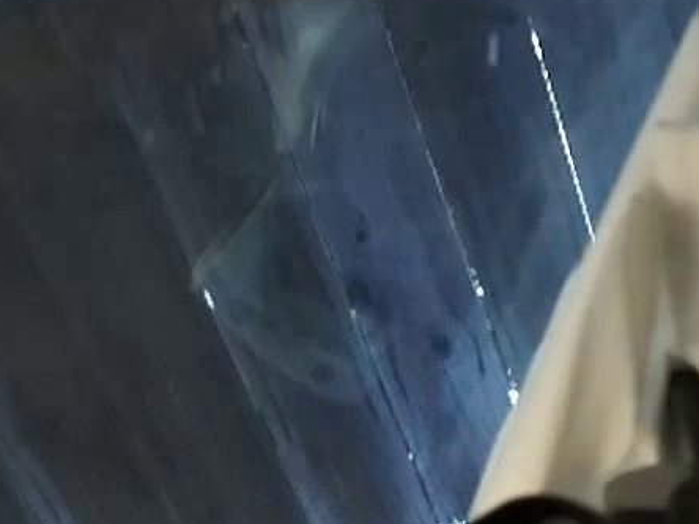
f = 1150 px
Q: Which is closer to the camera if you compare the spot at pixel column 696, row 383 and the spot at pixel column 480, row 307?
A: The spot at pixel column 696, row 383.
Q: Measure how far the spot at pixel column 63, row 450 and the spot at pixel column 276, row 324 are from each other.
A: 0.38 metres.
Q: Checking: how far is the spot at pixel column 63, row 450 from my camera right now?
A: 1.80 metres.
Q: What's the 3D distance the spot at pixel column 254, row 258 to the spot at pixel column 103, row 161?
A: 0.24 metres.
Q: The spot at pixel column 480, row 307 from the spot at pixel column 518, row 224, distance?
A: 0.14 metres.
